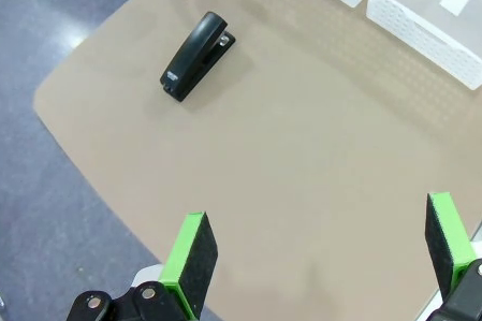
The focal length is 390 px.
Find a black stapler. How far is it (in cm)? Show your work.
Pixel: (209, 40)
Edges: (167, 93), (225, 21)
Span in the image = sqrt((225 - 167)^2 + (93 - 21)^2) = 92 px
True span ≈ 11.9 cm
Depth = focal length * true span / span in the image = 390 * 11.9 / 92 = 50.4 cm
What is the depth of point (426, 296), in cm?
40.4
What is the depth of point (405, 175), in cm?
46.6
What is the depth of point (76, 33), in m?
1.665
